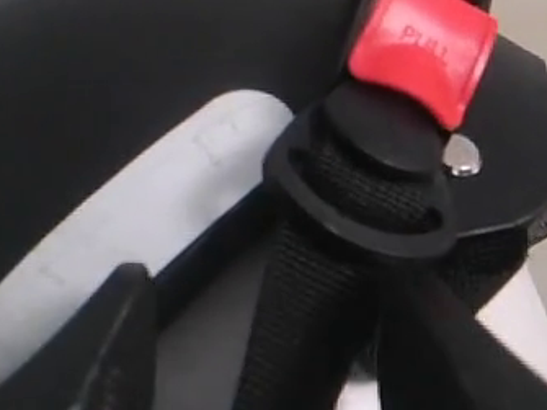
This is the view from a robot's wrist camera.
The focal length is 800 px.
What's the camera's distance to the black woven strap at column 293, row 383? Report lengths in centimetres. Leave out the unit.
11.6

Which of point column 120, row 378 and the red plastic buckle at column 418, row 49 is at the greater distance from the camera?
red plastic buckle at column 418, row 49

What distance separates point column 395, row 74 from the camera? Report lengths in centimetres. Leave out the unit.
13.5

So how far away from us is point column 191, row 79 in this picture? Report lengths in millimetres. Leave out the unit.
148

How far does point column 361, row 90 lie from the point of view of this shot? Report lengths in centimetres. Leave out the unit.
13.3

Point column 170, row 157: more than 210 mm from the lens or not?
No.

